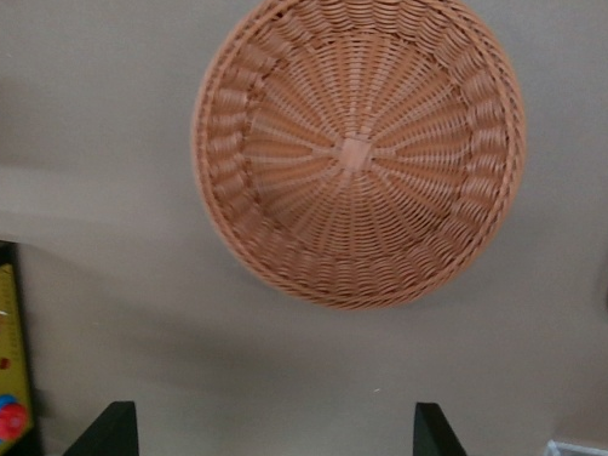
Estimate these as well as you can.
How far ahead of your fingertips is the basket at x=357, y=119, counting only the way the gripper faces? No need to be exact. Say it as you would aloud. thirty-one centimetres
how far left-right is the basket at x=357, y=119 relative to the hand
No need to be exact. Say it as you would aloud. right: six centimetres
